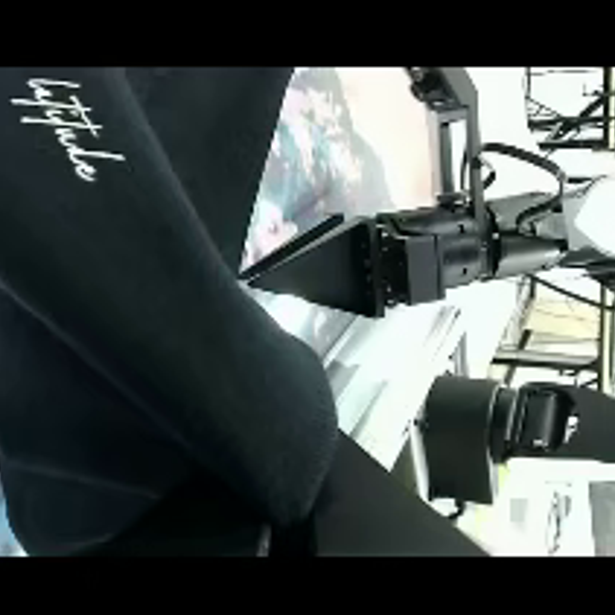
Prompt: What is the distance between the camera and pixel (569, 438)? (in millimeters)
Response: Depth: 725 mm.

Prompt: Need depth of pixel (424, 444) from the camera. (in millimeters)
Response: Maybe 756 mm.

Prompt: What's the camera's distance to pixel (534, 397)? (in millimeters)
Response: Estimated at 738 mm.

Prompt: Say the depth of pixel (374, 406). (in millimeters)
Response: That's 682 mm.

Prompt: Is pixel (464, 383) less than 400 mm away from where the picture was taken? Write 1 for yes and 0 for no.
Response: 0

Prompt: How far into the scene is pixel (505, 118), counting from the camera? (in millimeters)
Response: I'd estimate 837 mm.

Prompt: How much distance separates the camera from pixel (354, 144)? (in millimeters)
Response: 600 mm.

